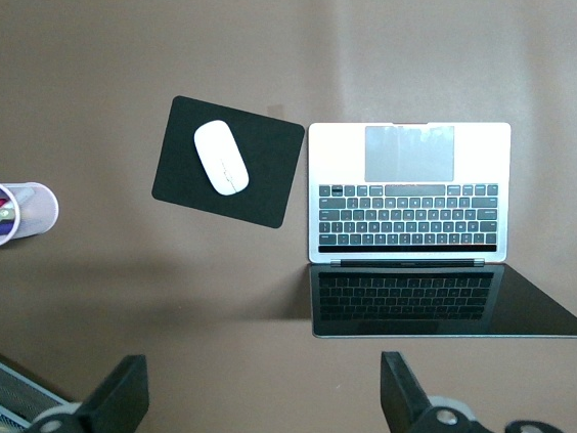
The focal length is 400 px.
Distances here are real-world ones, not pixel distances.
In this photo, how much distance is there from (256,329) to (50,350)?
337mm

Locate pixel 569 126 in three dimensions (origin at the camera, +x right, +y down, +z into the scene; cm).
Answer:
(42.4, -13.6, 59.0)

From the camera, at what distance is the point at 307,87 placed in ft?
1.956

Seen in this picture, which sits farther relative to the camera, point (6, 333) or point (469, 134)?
point (6, 333)

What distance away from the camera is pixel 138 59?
600 mm

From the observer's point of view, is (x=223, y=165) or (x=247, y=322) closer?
(x=223, y=165)

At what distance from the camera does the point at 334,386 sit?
632 millimetres

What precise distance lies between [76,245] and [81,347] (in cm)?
16.7

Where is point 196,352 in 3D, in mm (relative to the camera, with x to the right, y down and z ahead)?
(-146, 217, 634)

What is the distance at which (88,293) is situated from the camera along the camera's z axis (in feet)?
2.072

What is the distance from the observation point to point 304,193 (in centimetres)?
60.9

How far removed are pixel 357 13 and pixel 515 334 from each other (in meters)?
0.480

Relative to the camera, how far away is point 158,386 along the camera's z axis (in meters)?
0.641

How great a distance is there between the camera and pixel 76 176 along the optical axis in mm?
617

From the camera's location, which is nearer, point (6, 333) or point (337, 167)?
point (337, 167)

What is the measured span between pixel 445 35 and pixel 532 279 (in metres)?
0.398

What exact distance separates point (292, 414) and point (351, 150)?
42.7 cm

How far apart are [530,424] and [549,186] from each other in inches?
24.06

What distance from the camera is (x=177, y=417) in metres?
0.644

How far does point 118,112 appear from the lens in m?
0.607

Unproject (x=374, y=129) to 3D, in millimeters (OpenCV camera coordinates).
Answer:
(130, -130, 592)
